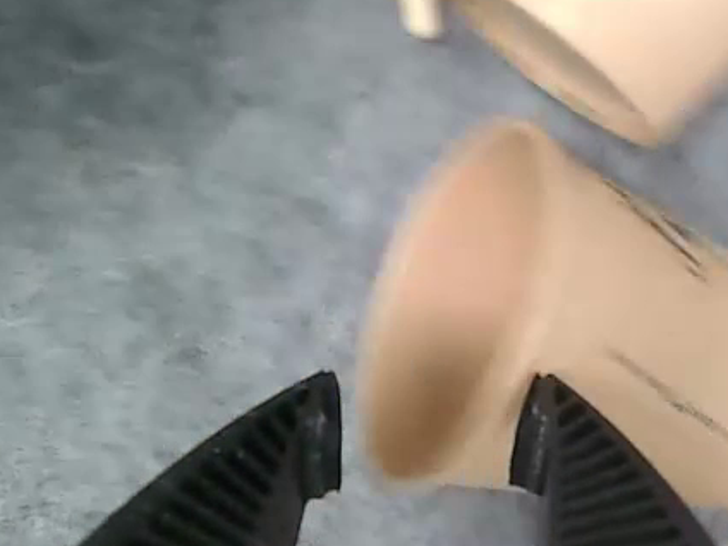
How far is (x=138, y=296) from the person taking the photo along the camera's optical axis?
0.184 metres

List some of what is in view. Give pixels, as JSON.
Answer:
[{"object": "paper cup", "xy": [641, 345]}]

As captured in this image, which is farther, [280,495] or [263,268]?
[263,268]

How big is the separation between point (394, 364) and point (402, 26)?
0.258 ft

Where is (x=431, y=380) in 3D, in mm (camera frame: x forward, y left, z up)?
(185, -16, -26)

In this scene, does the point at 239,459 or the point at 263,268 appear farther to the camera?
the point at 263,268

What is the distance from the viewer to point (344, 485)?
0.202 metres

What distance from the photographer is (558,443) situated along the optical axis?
0.110m

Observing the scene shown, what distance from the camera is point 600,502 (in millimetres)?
97

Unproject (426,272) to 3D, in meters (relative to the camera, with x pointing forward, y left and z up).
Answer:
(0.186, -0.015, 0.000)

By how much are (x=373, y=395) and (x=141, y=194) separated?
0.071 m

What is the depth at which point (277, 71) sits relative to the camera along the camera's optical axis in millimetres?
175

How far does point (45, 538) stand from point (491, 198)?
13.8 centimetres

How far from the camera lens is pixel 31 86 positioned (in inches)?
6.72

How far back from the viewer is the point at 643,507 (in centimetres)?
9.5

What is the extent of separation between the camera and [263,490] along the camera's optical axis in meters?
0.105

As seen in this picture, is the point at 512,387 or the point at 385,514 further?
the point at 385,514

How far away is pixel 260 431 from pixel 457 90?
0.099 m
